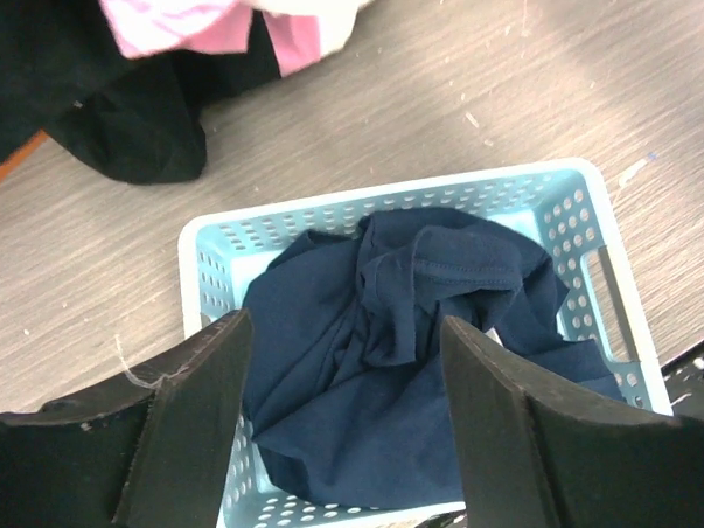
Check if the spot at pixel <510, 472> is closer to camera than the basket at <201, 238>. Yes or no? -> yes
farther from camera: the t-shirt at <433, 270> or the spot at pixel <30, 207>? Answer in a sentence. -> Measured from the camera, the farther of the t-shirt at <433, 270> and the spot at pixel <30, 207> is the spot at pixel <30, 207>.
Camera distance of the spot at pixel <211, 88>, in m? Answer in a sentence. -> Relative to the camera, the spot at pixel <211, 88> sits at a depth of 0.378 metres.
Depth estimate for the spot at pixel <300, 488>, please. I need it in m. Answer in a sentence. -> Relative to the camera, the spot at pixel <300, 488> sits at a depth of 0.295 metres.
